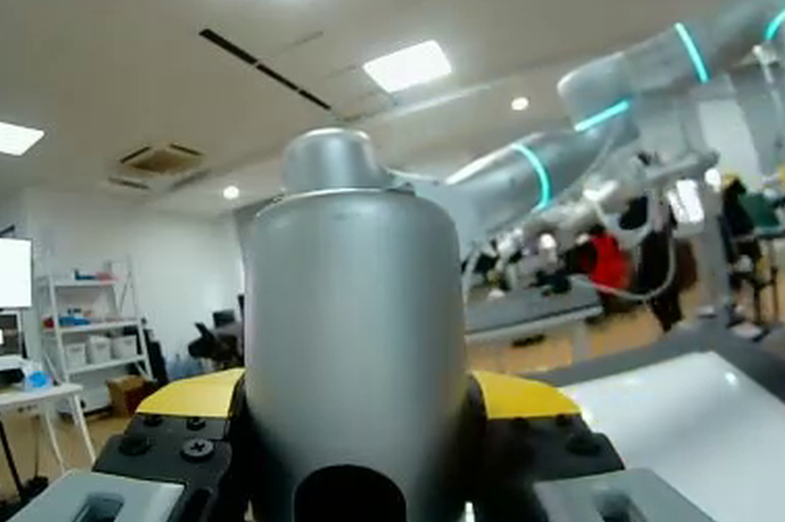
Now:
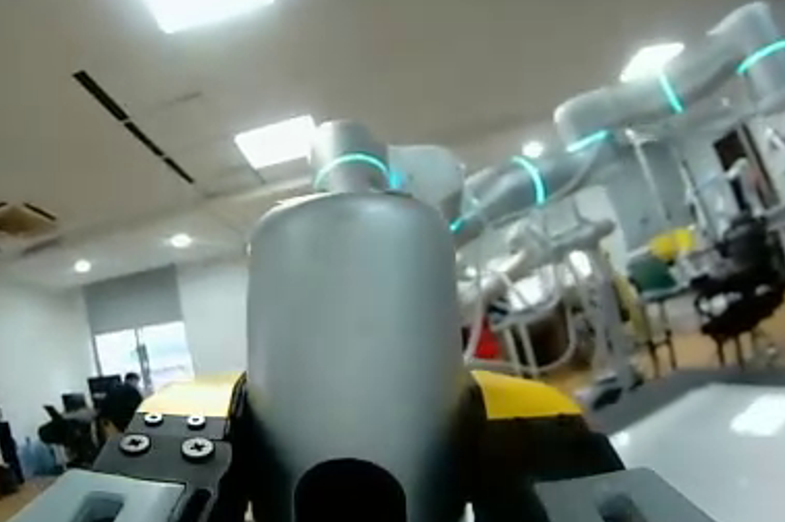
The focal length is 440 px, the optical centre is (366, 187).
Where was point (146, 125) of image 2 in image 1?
[276, 65]
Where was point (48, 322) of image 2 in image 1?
[199, 247]
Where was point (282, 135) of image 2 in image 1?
[411, 60]
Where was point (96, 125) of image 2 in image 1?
[228, 71]
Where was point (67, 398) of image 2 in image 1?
[217, 315]
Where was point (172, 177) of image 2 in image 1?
[309, 106]
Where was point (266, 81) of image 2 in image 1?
[383, 15]
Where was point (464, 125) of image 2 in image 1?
[590, 40]
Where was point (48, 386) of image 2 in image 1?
[201, 304]
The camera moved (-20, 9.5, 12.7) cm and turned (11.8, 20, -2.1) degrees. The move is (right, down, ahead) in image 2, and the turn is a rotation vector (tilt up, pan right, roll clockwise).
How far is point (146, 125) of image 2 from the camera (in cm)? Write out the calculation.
Same point in image 1: (276, 65)
Lens distortion: too large to triangulate
Depth by eye ≈ 265.4 cm
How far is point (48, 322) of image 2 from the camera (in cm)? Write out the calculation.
Same point in image 1: (199, 247)
Lens distortion: too large to triangulate
Depth by eye ≈ 417.3 cm
